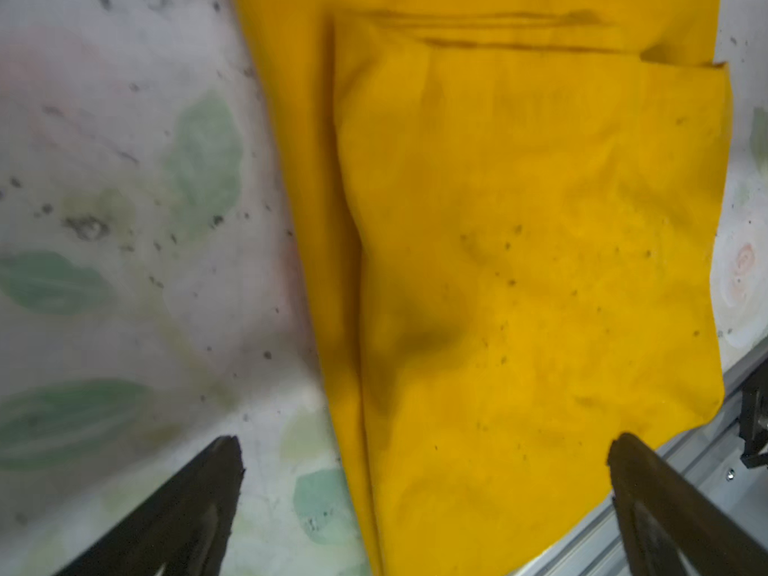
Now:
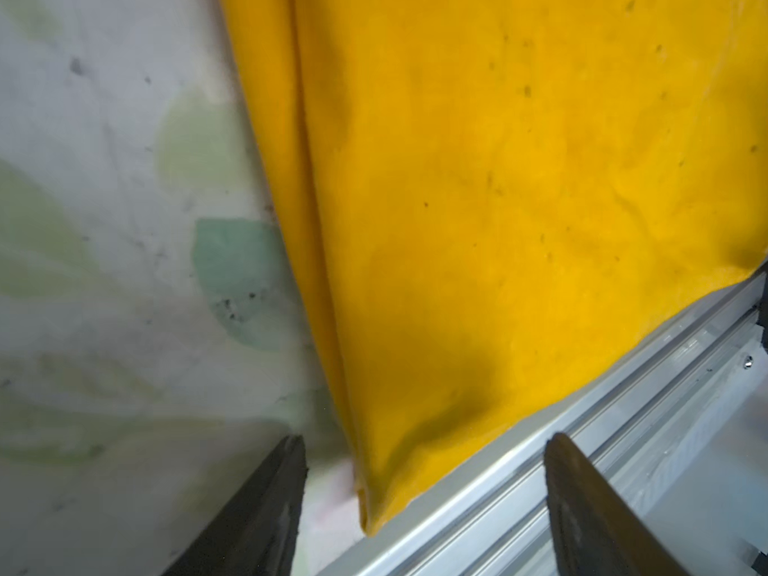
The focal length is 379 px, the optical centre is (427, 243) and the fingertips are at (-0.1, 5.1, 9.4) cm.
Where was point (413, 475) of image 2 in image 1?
out of view
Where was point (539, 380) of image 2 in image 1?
[520, 546]
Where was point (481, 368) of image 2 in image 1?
[476, 546]
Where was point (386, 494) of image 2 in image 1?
out of view
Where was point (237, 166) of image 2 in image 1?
[322, 440]
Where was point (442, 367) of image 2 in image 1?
[447, 550]
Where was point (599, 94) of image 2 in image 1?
[557, 339]
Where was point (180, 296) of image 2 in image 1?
[285, 523]
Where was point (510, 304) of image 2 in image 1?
[496, 495]
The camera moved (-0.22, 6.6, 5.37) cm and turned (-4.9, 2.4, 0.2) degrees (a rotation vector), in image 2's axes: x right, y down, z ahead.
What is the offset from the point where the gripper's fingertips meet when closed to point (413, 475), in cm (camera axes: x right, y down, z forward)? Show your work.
In image 1: out of view, so can't triangulate
Depth ≈ 9.9 cm
Right of the camera ≈ -0.4 cm
Down from the camera ≈ 5.7 cm
From the fingertips = (right, down, depth) - fingertips = (-0.4, 5.7, 9.9) - (-0.1, 5.1, 9.4) = (-0.3, 0.6, 0.5) cm
Between the fingers? yes
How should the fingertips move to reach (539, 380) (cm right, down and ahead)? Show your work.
In image 1: (520, 546)
Lens distortion: small, but non-square pixels can throw off triangulation
Depth ≈ 11.8 cm
Right of the camera ≈ 3.5 cm
Down from the camera ≈ 4.0 cm
From the fingertips = (right, down, depth) - fingertips = (3.5, 4.0, 11.8) - (-0.1, 5.1, 9.4) = (3.6, -1.1, 2.4) cm
Between the fingers? no
